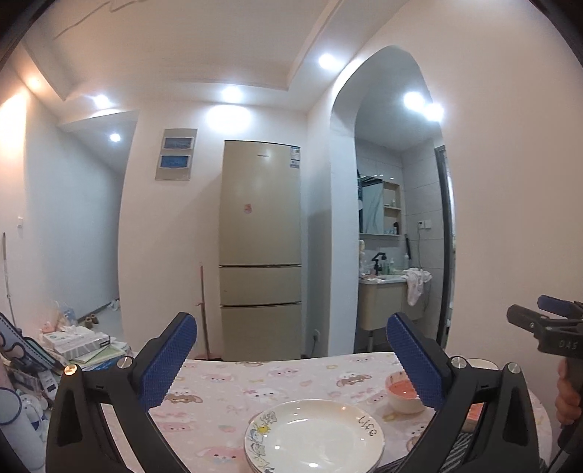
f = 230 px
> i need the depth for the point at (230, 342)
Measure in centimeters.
It's roughly 129.1 cm from the lens.
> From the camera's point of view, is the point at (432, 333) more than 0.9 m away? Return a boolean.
true
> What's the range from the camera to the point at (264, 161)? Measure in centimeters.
Close to 143.6 cm.
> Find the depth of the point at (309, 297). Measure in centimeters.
Around 195.9 cm.
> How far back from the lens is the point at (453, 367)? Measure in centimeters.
It's roughly 5.8 cm from the lens.
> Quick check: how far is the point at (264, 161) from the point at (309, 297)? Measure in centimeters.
Around 120.3 cm, point to point.
